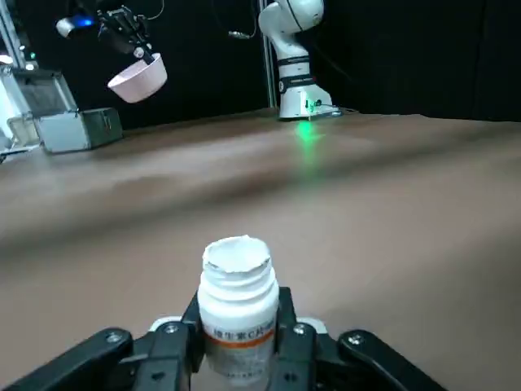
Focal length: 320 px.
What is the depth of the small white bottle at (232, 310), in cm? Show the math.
Physical size ≈ 3.0 cm
Endpoints: (199, 307), (275, 314)
Size in pixels = √((275 - 199)² + (314 - 307)²) = 76 px
Distance = focal length × physical size / size in pixels = 320 × 3.0 / 76 = 12.6 cm
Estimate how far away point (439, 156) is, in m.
0.489
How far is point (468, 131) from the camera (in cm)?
62.7
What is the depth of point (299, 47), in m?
1.070
